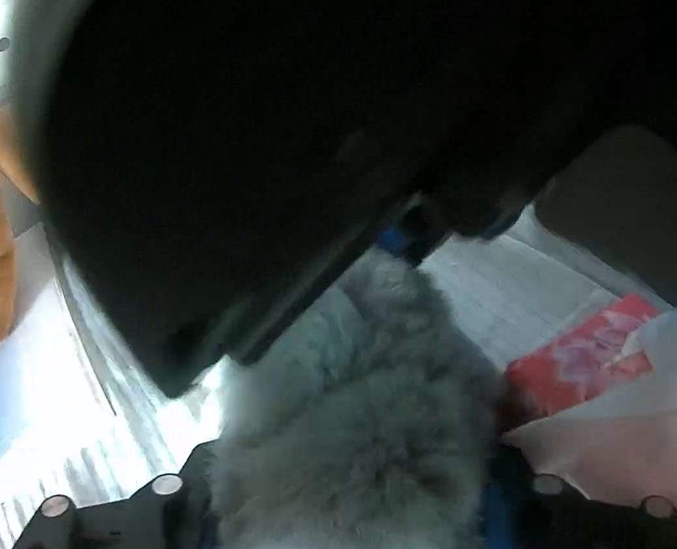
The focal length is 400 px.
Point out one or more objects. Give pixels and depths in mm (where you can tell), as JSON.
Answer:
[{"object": "red packet", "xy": [582, 360]}, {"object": "fluffy grey plush toy", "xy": [354, 450], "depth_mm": 85}]

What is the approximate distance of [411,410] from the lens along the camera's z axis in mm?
90

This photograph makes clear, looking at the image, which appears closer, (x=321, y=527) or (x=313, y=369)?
(x=321, y=527)

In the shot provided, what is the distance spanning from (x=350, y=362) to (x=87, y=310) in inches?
6.95

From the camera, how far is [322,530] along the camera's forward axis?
0.077 meters

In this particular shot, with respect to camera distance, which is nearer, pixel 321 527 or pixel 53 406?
pixel 321 527

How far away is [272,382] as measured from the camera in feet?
0.319

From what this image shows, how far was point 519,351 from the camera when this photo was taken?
0.168 m

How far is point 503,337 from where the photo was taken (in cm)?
17.5

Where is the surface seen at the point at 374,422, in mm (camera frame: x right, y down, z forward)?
(8, 34, 88)

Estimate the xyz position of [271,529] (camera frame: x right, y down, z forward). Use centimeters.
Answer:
(-1.6, 5.9, 7.8)

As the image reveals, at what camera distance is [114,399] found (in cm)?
15.7

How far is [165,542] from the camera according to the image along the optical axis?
0.201 feet

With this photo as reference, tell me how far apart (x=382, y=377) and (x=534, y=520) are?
0.051 m

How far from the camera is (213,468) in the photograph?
0.295 feet

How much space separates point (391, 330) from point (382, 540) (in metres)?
0.053

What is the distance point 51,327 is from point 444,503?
0.219 metres
